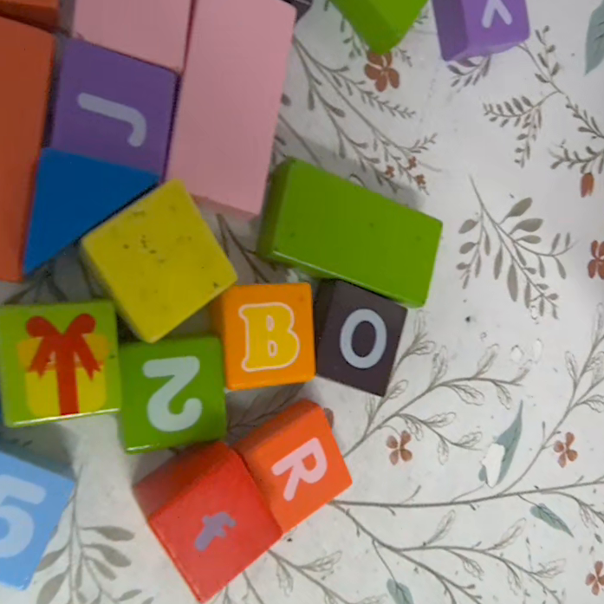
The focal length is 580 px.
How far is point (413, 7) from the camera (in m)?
0.196
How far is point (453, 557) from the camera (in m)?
0.240
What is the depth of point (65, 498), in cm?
15.8
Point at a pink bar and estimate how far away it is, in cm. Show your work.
Location: (240, 23)
Edge pixels: (181, 83), (280, 100)
Apparent span = sqrt((280 - 181)**2 + (100 - 83)**2) = 100 px
Actual span ~ 2.9 cm
Distance from the camera = focal length * actual span / apparent span = 580 * 2.9 / 100 = 16.8 cm
